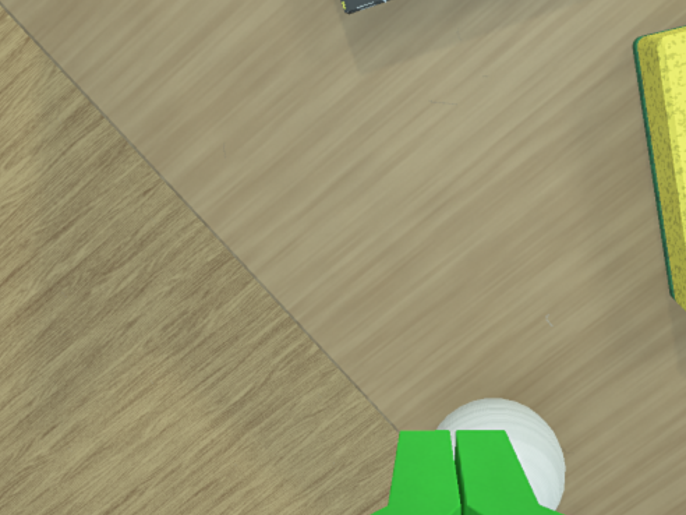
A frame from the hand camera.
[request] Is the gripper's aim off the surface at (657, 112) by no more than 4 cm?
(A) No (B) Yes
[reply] A
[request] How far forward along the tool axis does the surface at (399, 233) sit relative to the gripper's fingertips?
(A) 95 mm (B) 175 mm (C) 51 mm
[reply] B
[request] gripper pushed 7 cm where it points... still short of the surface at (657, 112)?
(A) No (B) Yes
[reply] B
